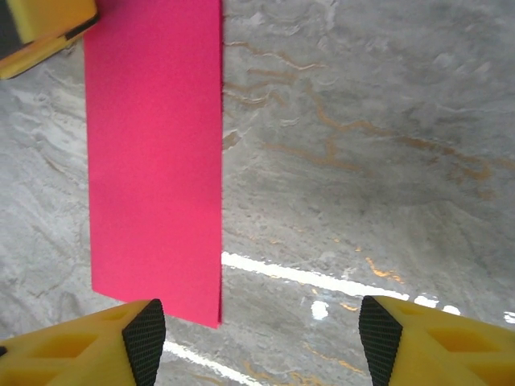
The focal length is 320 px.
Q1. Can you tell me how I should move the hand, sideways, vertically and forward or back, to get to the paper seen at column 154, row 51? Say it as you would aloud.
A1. left five centimetres, then up seven centimetres, then forward ten centimetres

